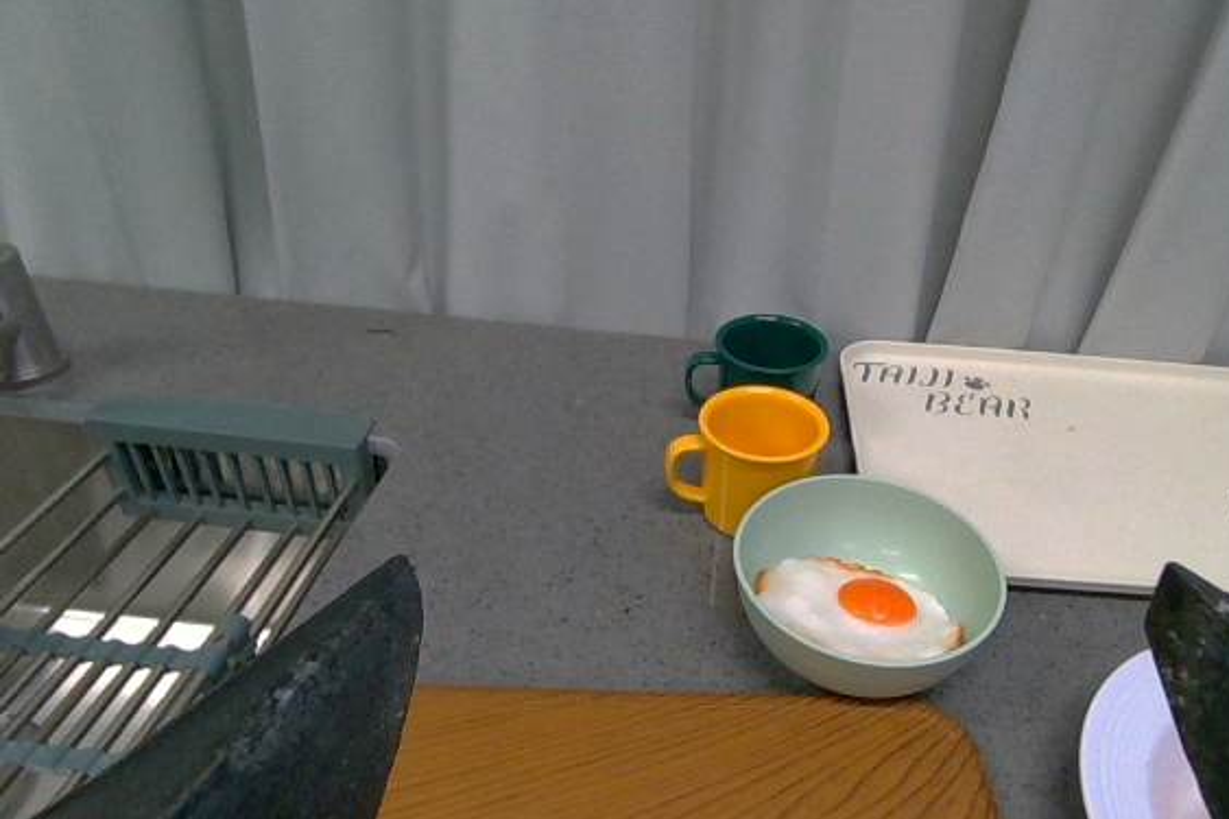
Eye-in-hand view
If the photo were rotated 360 degrees, which side would the tray near (x=1099, y=470) end up on, left or right? Right.
If the image were rotated by two quarter turns, would the tray near (x=1099, y=470) sit on the left or right? Left.
